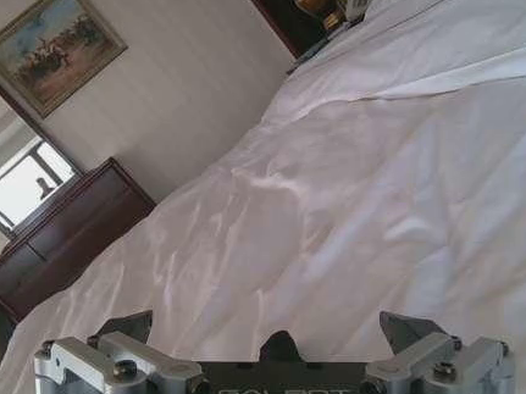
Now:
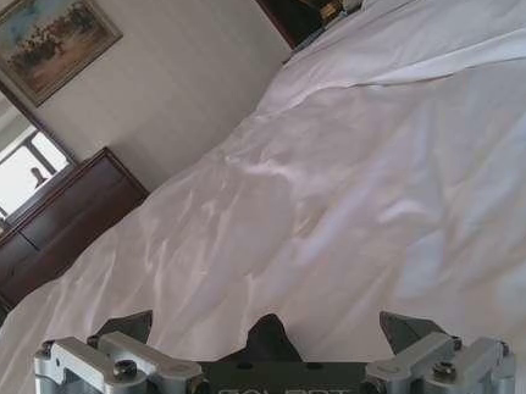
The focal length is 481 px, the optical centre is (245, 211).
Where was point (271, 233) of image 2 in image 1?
[279, 248]
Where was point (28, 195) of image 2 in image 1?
[35, 206]
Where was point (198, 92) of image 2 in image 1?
[202, 101]
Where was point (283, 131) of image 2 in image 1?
[289, 144]
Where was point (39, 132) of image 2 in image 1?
[45, 142]
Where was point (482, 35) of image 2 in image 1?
[484, 54]
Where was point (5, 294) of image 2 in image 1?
[13, 305]
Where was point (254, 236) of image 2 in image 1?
[262, 250]
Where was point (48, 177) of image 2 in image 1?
[54, 187]
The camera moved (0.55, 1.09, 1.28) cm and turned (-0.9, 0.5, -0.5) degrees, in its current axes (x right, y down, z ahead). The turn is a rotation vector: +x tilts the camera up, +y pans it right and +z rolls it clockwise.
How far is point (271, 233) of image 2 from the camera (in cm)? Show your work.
In image 1: (279, 248)
Lens distortion: small
With the camera's turn undone = (279, 248) rotated by (0.9, -0.5, 0.5) degrees = (274, 241)
Parallax in y = 241 − 233 = 8 px, too small to triangulate
Depth by eye ≈ 62.4 cm
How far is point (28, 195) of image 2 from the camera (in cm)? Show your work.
In image 1: (35, 206)
Lens distortion: small
With the camera's turn undone = (35, 206) rotated by (0.9, -0.5, 0.5) degrees = (30, 197)
Parallax in x = 30 − 28 = 2 px, too small to triangulate
Depth by eye ≈ 336.5 cm
